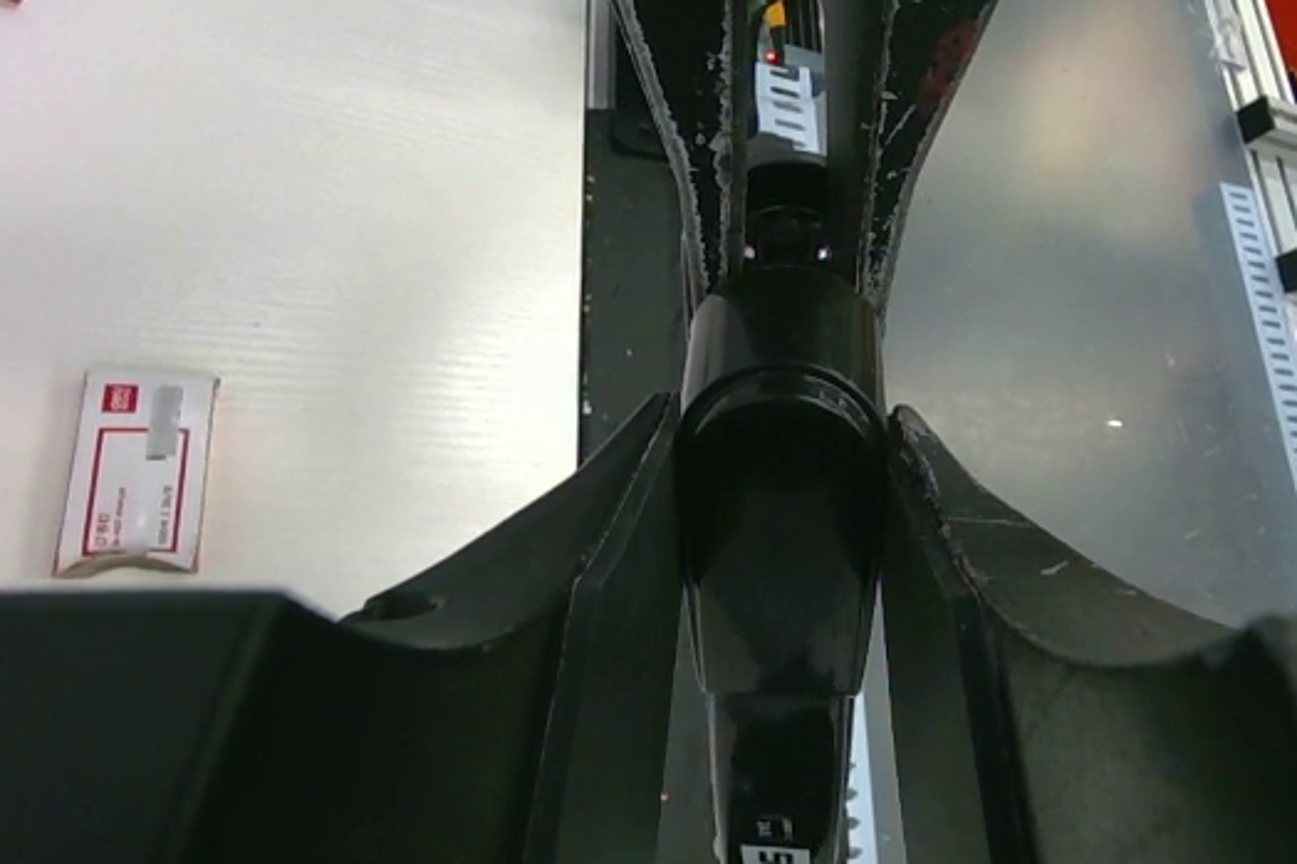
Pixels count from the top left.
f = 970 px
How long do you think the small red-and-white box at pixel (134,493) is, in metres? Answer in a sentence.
Along its longest axis, the small red-and-white box at pixel (134,493) measures 0.065 metres.

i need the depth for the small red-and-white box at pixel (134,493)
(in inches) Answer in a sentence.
Relative to the camera, the small red-and-white box at pixel (134,493) sits at a depth of 12.6 inches.

